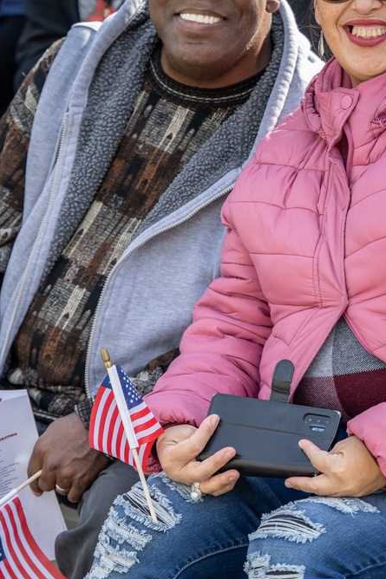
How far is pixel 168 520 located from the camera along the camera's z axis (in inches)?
95.3

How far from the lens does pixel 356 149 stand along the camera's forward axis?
247cm

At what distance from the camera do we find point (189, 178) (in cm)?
294

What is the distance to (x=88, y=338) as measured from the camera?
3.00 metres

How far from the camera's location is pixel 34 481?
9.38 ft

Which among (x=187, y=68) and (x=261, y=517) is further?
(x=187, y=68)

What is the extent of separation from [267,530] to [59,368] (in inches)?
33.4

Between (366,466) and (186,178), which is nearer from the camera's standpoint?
(366,466)

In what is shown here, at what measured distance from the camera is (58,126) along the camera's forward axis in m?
3.08

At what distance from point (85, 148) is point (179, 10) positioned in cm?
34

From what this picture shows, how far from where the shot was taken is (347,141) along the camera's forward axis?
251 cm

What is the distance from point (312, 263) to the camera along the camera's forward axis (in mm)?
2436

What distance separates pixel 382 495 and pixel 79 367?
34.5 inches

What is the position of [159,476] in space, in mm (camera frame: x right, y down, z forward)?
(-57, 311, 2540)

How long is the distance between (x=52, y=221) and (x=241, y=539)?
85 cm

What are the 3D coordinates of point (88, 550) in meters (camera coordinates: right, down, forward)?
(-0.18, 0.46, 2.67)

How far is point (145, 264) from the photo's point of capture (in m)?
2.95

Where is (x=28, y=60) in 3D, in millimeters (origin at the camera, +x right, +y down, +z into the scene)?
(-447, -620, 4223)

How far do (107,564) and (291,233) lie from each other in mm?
606

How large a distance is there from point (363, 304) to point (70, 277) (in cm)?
81

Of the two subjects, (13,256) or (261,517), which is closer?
(261,517)
